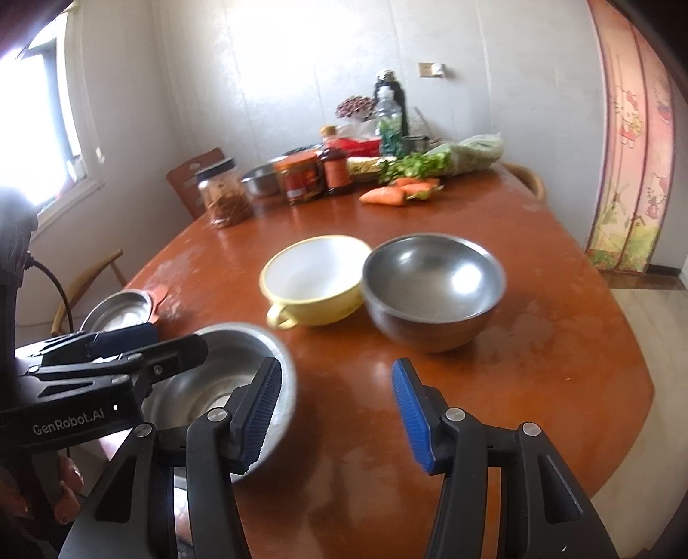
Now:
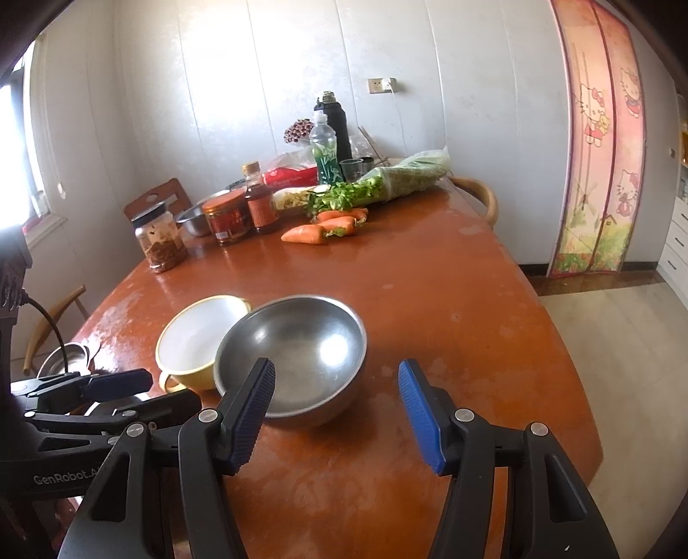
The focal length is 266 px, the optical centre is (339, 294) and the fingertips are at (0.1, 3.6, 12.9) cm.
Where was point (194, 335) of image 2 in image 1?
[301, 271]
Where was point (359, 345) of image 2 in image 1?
[494, 281]
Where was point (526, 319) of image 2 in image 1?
[590, 281]
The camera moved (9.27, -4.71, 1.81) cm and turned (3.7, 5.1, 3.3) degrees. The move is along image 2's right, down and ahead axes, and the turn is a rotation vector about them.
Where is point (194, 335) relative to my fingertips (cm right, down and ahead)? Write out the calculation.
Match in image 1: (301, 271)
Lens distortion: too large to triangulate
Estimated depth ≈ 27.6 cm
Right of the camera ≈ -16.9 cm
Down from the camera ≈ 4.9 cm
Offset = (right, down, depth) − fingertips = (-16.9, 4.9, 27.6) − (0.1, 3.6, 12.9) = (-17.0, 1.3, 14.7) cm
Between the fingers? no
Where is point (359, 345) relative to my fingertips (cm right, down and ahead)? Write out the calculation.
Match in image 1: (494, 281)
Lens distortion: too large to triangulate
Estimated depth ≈ 18.6 cm
Right of the camera = (x − centre x) × depth ÷ focal length = (359 − 339) × 18.6 ÷ 266 = 1.4 cm
Down from the camera = (y − centre y) × depth ÷ focal length = (345 − 294) × 18.6 ÷ 266 = 3.6 cm
Offset = (right, down, depth) − fingertips = (1.4, 3.6, 18.6) − (0.1, 3.6, 12.9) = (1.3, 0.0, 5.7) cm
Between the fingers? no
